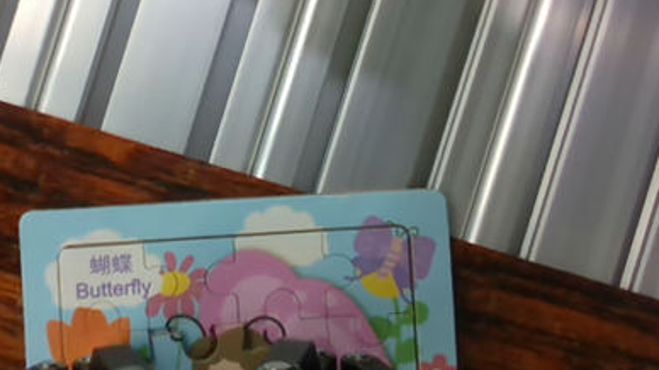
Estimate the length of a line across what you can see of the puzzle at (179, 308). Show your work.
Real size ≈ 14.7 cm
Edge pixels: (25, 316), (451, 294)
Size in the image = √((451 − 25)² + (316 − 294)²) = 427 px
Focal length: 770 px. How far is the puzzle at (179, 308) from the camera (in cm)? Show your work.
Distance from the camera = focal length × real size / size in the image = 770 × 14.7 / 427 = 26.5 cm
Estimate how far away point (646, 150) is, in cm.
27.8
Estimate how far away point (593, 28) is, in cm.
27.7
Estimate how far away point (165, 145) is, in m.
0.27
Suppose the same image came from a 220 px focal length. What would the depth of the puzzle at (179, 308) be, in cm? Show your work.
Distance from the camera = focal length × real size / size in the image = 220 × 14.7 / 427 = 7.6 cm
